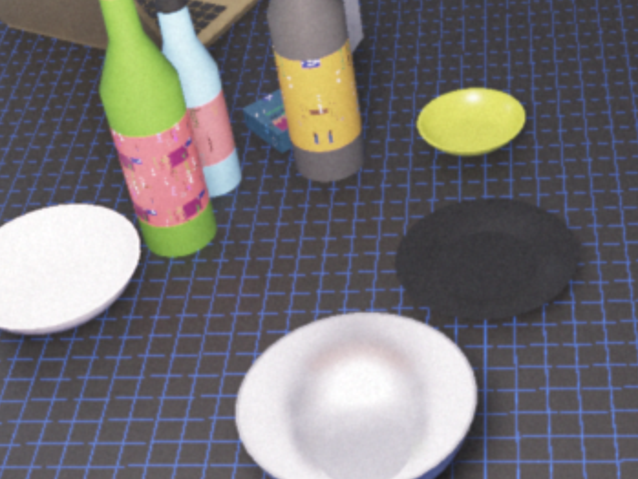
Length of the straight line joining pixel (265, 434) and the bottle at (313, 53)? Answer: About 1.3 feet, straight-line.
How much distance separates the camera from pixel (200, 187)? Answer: Looks like 4.2 feet.
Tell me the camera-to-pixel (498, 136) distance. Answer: It's 4.5 feet away.
